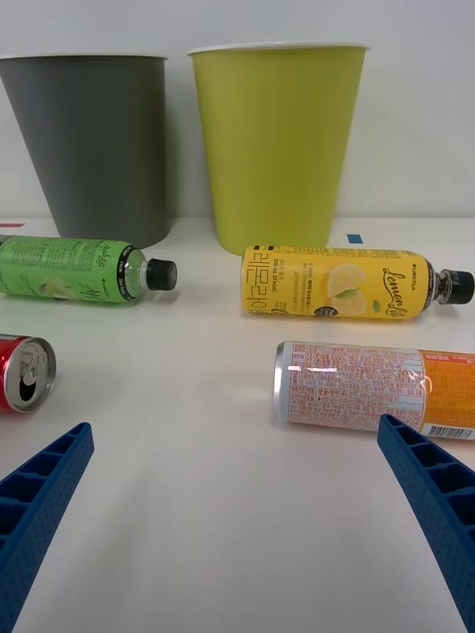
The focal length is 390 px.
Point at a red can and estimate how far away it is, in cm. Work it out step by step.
Location: (27, 372)
Opposite edges: (28, 336), (28, 411)
Apparent size = 411 − 336 = 75 px
Physical size ≈ 5.3 cm
Distance from the camera = focal length × physical size / apparent size = 390 × 5.3 / 75 = 27.6 cm
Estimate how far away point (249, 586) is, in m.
0.177
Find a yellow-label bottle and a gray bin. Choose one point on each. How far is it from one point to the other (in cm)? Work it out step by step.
Yellow-label bottle: pixel (274, 280), depth ≈ 34.5 cm
Gray bin: pixel (96, 143), depth ≈ 44.8 cm
Difference in the image plane ≈ 25.9 cm
Depth difference = 44.8 − 34.5 = 10.3 cm
Distance = √(difference in the image plane² + depth difference²) = √(25.9² + 10.3²) = 27.9 cm
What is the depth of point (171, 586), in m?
0.178
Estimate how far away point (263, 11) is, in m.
0.512
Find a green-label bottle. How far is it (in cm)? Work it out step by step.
Location: (111, 271)
Opposite edges: (86, 300), (89, 240)
Apparent size = √((89 − 86)² + (300 − 240)²) = 60 px
Physical size ≈ 6.1 cm
Distance from the camera = focal length × physical size / apparent size = 390 × 6.1 / 60 = 39.6 cm
